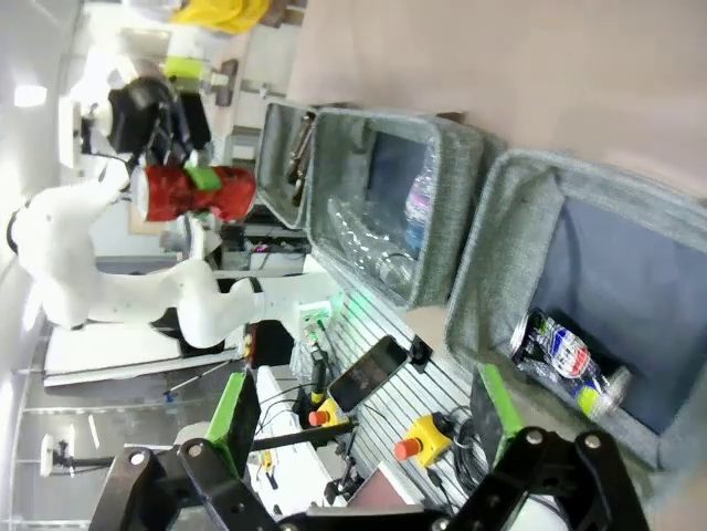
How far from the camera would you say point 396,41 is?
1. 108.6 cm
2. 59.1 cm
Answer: 2.
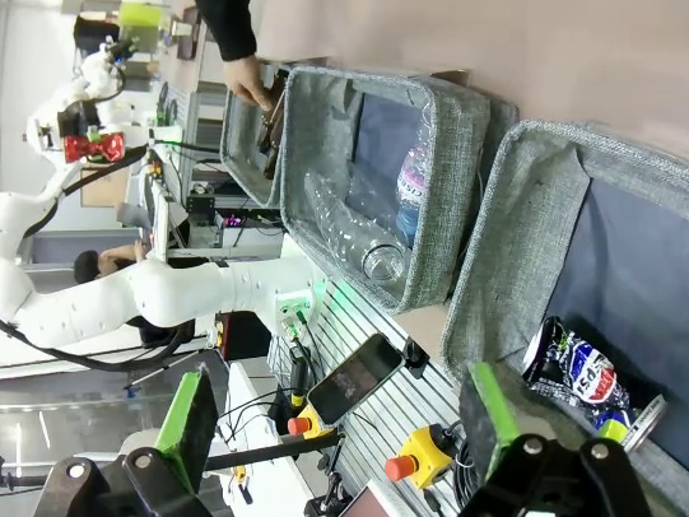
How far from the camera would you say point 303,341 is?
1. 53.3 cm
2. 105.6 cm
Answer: 2.
